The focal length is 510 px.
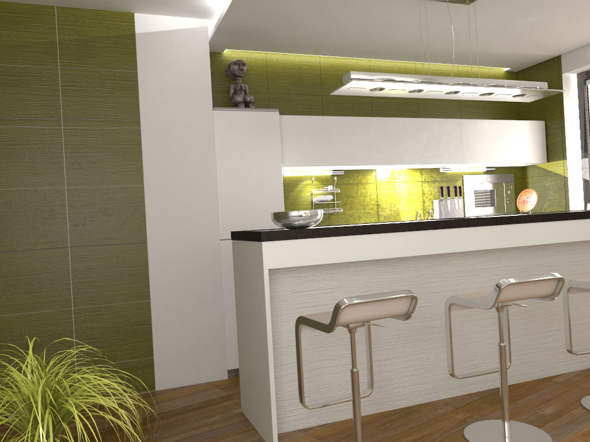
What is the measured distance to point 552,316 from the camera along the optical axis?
3.56 m

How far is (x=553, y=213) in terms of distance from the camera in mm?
3308

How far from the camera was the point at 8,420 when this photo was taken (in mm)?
1311

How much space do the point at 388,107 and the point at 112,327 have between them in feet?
10.5

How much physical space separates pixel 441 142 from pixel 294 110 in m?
1.41

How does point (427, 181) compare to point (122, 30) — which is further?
point (427, 181)

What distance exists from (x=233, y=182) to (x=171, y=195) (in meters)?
0.48

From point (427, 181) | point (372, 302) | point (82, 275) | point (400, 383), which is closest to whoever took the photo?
point (372, 302)

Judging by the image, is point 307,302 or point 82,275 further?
point 82,275

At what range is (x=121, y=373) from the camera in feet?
11.9

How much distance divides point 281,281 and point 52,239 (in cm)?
171

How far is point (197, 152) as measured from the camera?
3.85 meters

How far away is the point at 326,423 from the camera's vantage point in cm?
294

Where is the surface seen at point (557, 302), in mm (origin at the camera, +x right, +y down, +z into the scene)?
(1839, 571, 3581)

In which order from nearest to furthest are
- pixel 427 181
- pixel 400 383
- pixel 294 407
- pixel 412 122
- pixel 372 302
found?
pixel 372 302
pixel 294 407
pixel 400 383
pixel 412 122
pixel 427 181

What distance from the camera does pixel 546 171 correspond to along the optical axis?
5.29 m

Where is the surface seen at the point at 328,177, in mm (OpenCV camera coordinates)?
(308, -404, 4746)

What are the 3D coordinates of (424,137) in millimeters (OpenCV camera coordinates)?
(1199, -777, 4734)

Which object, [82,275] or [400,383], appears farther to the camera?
[82,275]

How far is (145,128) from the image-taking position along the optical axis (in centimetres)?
372

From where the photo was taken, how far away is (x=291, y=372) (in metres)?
2.87

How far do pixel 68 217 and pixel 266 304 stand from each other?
5.73 feet

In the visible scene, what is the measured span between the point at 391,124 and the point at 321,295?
2.23 m
